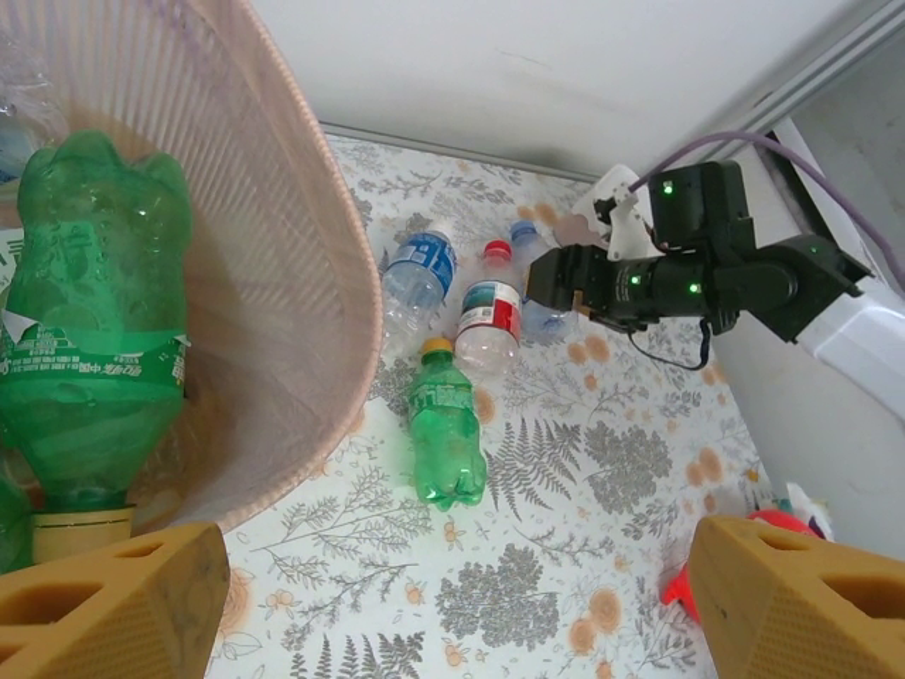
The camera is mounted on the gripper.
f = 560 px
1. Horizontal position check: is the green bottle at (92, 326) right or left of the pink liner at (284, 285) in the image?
left
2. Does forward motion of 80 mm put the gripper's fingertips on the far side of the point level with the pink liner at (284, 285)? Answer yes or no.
no
